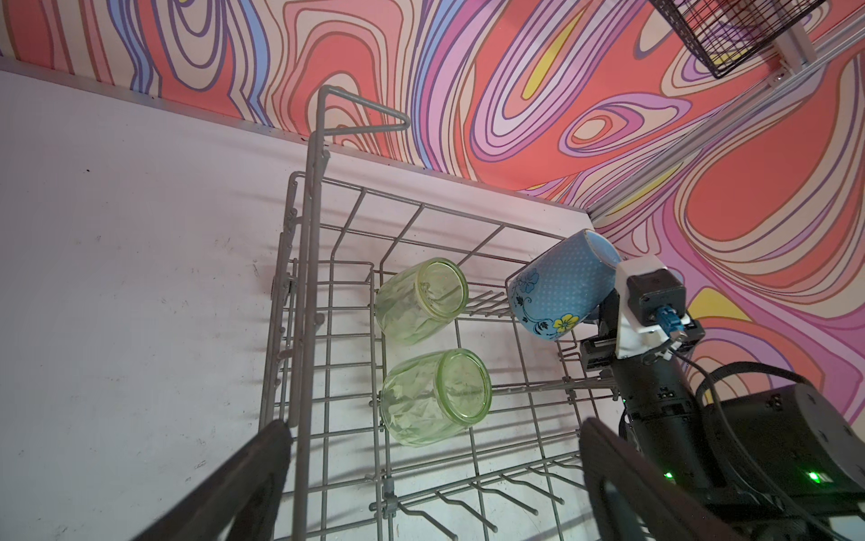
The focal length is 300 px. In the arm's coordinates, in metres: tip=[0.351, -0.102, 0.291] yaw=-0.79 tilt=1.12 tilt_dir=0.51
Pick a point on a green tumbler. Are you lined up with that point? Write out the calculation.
Green tumbler: pixel (437, 389)
Going straight down, the gripper lands at: (295, 467)
Error right in the image ≈ 0.082 m
Error up in the image ≈ 0.051 m
Image right, in the arm's axes = (cos(yaw), sin(yaw)) = (cos(-0.79), sin(-0.79)) = (0.704, -0.710)
Image up, in the arm's axes = (-sin(yaw), cos(yaw)) = (0.710, 0.704)
Move = error right * image right + error up * image up = 0.082 * (0.704, -0.710) + 0.051 * (0.710, 0.704) = (0.094, -0.022) m
Goal = tip + move = (0.351, -0.102) + (0.094, -0.022) = (0.445, -0.124) m
Length of the move = sqrt(0.094^2 + (-0.022)^2) = 0.097 m
Lined up (within 0.02 m)? 0.097 >= 0.02, so no
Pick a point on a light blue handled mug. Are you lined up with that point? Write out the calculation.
Light blue handled mug: pixel (563, 284)
Going straight down, the gripper lands at: (295, 467)
Error right in the image ≈ 0.194 m
Error up in the image ≈ 0.144 m
Image right, in the arm's axes = (cos(yaw), sin(yaw)) = (cos(-0.79), sin(-0.79)) = (0.704, -0.710)
Image up, in the arm's axes = (-sin(yaw), cos(yaw)) = (0.710, 0.704)
Move = error right * image right + error up * image up = 0.194 * (0.704, -0.710) + 0.144 * (0.710, 0.704) = (0.239, -0.036) m
Goal = tip + move = (0.351, -0.102) + (0.239, -0.036) = (0.590, -0.138) m
Length of the move = sqrt(0.239^2 + (-0.036)^2) = 0.242 m
Lined up (within 0.02 m)? 0.242 >= 0.02, so no
